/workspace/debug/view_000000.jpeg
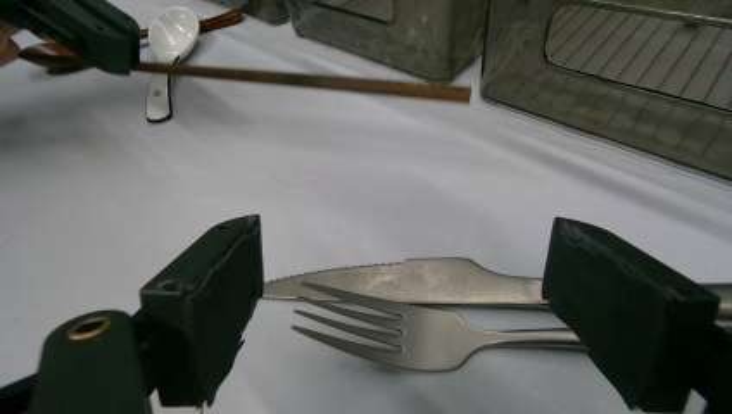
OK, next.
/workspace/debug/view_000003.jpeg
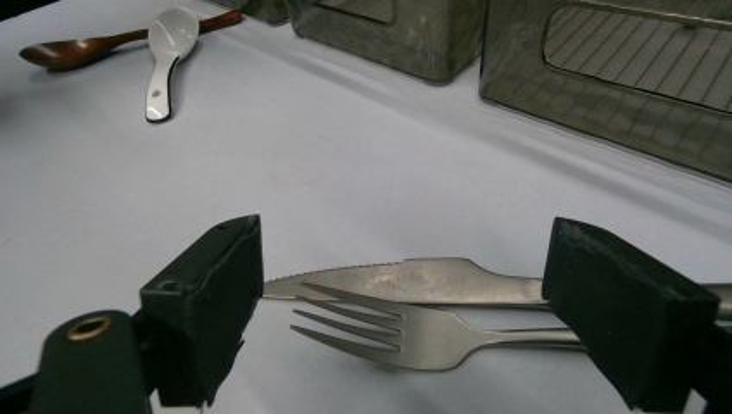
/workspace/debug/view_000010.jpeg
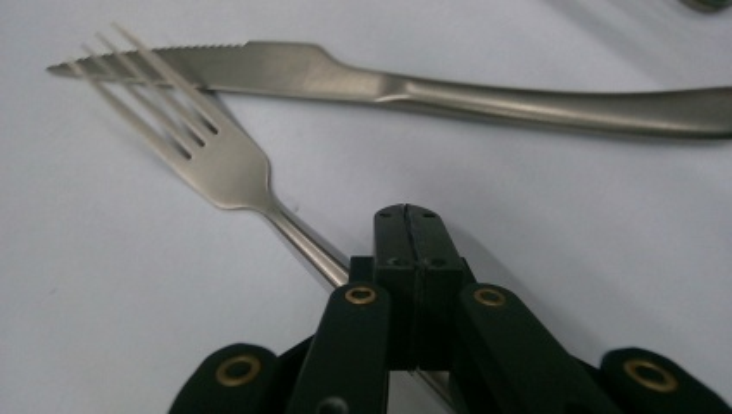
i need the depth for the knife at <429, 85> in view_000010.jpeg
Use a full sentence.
The distance from the camera to the knife at <429, 85> in view_000010.jpeg comes out to 12.0 centimetres.

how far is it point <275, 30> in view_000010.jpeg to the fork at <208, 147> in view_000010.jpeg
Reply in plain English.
Straight-line distance, point <275, 30> in view_000010.jpeg to the fork at <208, 147> in view_000010.jpeg: 4.9 centimetres.

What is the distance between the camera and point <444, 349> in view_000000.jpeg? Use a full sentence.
Seen from the camera, point <444, 349> in view_000000.jpeg lies at a depth of 13.0 centimetres.

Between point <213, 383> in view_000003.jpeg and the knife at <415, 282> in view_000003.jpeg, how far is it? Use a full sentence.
The vector from the knife at <415, 282> in view_000003.jpeg to point <213, 383> in view_000003.jpeg has a length of 9.5 centimetres.

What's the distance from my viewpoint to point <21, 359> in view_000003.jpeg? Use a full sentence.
The depth of point <21, 359> in view_000003.jpeg is 15.1 centimetres.

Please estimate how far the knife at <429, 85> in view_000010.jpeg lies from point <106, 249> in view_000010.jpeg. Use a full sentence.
Measured point to point, the knife at <429, 85> in view_000010.jpeg and point <106, 249> in view_000010.jpeg are 11.4 centimetres apart.

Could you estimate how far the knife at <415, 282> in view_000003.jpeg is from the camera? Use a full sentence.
From the lens, the knife at <415, 282> in view_000003.jpeg is about 14.9 centimetres away.

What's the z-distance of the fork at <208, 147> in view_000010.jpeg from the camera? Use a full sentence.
The depth of the fork at <208, 147> in view_000010.jpeg is 12.2 centimetres.

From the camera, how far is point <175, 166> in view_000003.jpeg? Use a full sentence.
The distance from the camera to point <175, 166> in view_000003.jpeg is 21.9 centimetres.

